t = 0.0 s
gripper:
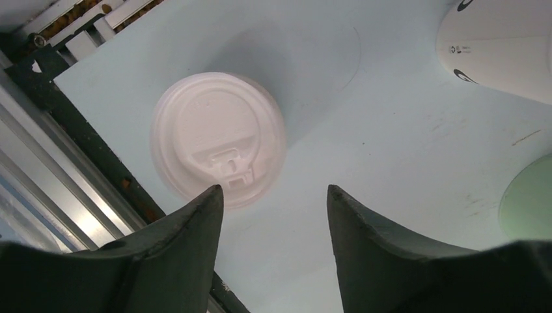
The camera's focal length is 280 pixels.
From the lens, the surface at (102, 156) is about 25.3 cm away.
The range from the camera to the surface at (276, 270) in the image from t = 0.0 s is 28.4 cm.
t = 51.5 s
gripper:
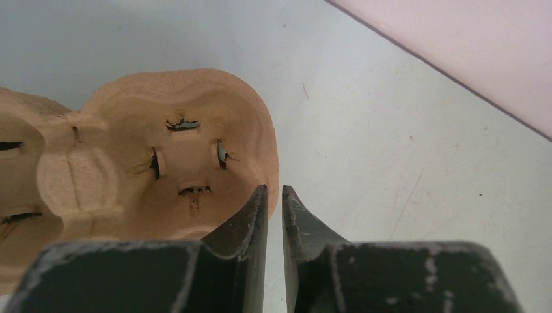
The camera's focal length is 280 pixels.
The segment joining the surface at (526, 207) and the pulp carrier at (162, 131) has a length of 39.3 cm.
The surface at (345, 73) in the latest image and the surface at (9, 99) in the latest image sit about 23.1 cm from each other.
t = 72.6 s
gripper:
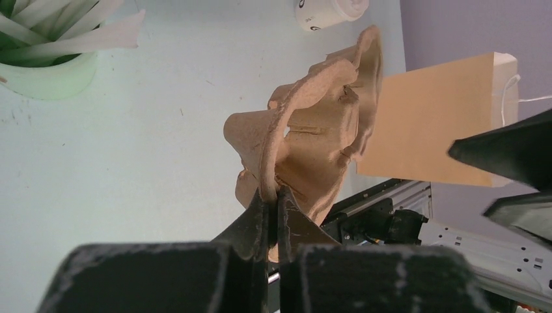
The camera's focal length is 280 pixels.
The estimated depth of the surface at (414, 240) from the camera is 54.6 cm.
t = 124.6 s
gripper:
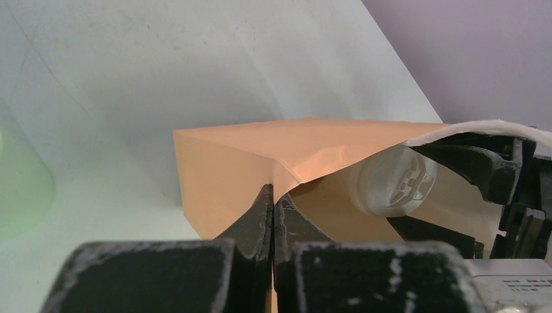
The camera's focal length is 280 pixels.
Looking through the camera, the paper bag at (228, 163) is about 18.4 cm away.
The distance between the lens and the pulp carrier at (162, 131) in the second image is 18.6 cm.
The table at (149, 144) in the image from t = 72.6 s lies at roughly 39.8 cm from the camera.
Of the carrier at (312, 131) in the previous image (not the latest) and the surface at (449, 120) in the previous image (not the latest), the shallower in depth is the carrier at (312, 131) in the previous image (not the latest).
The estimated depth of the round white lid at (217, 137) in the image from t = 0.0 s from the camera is 18.9 cm.
